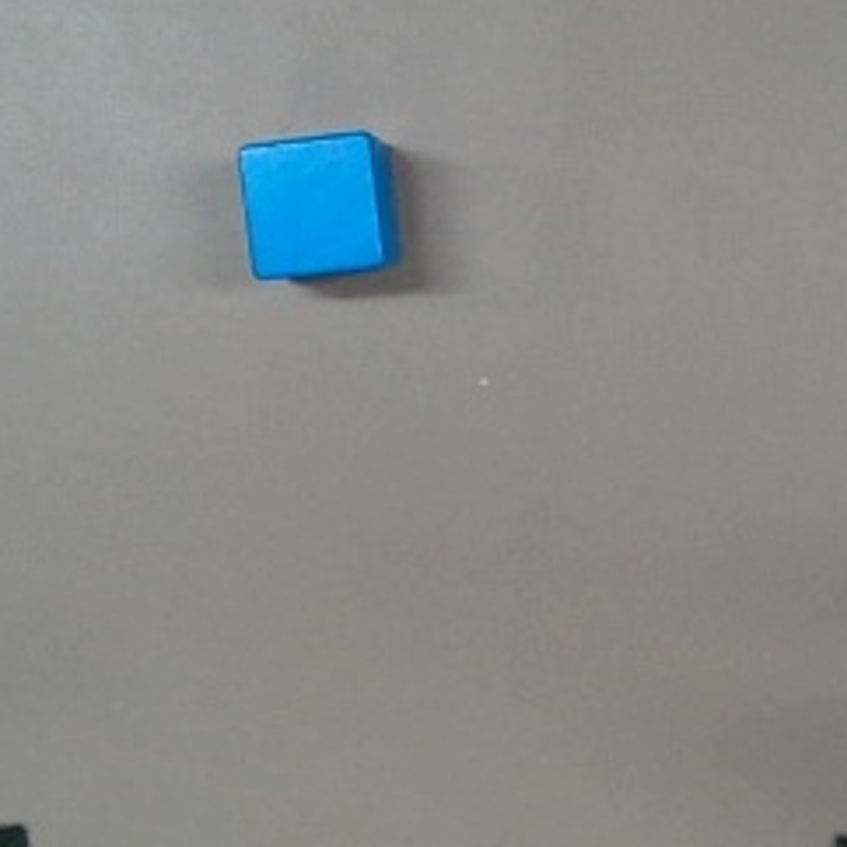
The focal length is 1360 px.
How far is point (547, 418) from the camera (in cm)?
54.5
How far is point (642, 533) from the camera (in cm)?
54.9
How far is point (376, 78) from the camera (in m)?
0.535
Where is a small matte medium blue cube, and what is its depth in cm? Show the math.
Pixel: (320, 194)
Opposite edges: (248, 215), (397, 197)
Apparent size = sqrt((397 - 248)**2 + (215 - 197)**2) = 150 px
Physical size ~ 5.6 cm
Distance = focal length * physical size / apparent size = 1360 * 5.6 / 150 = 50.8 cm
